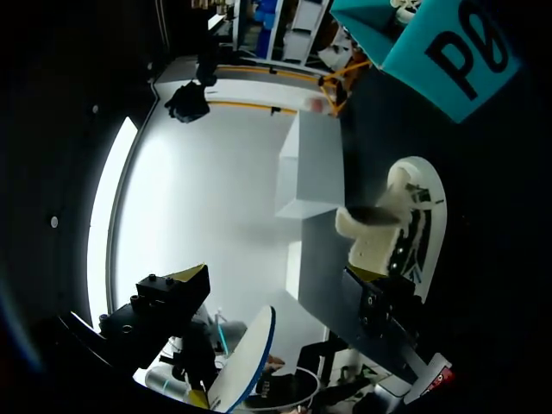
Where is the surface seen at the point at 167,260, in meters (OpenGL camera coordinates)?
(-1.029, -0.526, -1.440)

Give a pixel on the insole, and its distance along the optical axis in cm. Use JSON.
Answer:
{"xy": [246, 357], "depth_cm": 14.3}

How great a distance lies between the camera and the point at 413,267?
17.1cm

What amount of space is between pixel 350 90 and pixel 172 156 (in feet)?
6.897

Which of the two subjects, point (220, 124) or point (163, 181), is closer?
point (163, 181)

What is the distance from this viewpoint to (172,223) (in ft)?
4.994

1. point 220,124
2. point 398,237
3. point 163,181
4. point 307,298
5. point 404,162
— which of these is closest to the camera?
point 398,237

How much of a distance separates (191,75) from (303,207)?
7.645ft

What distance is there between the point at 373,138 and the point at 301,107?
2.158 metres

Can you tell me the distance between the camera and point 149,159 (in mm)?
1620

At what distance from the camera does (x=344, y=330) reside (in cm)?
36.0

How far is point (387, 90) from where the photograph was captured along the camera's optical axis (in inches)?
11.27

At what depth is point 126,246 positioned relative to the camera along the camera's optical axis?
1.360m

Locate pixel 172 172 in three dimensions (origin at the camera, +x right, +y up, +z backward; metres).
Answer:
(-1.070, 0.338, -1.638)

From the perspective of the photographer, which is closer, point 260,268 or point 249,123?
point 260,268

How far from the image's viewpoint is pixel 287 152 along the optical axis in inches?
32.19

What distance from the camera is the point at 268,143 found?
188.8cm

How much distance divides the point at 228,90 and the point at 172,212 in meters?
1.582

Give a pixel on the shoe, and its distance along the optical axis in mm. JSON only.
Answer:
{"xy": [404, 225], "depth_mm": 176}
